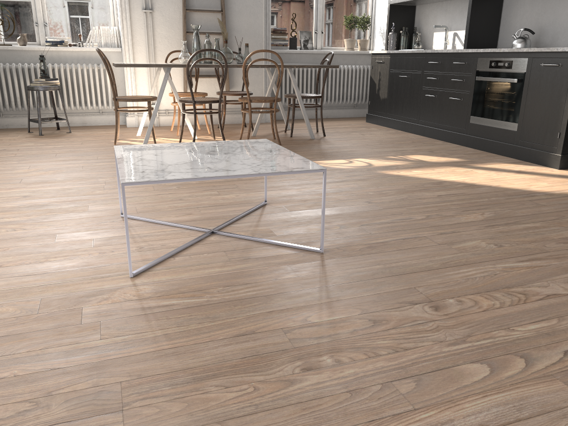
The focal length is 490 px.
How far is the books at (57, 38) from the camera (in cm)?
591.6
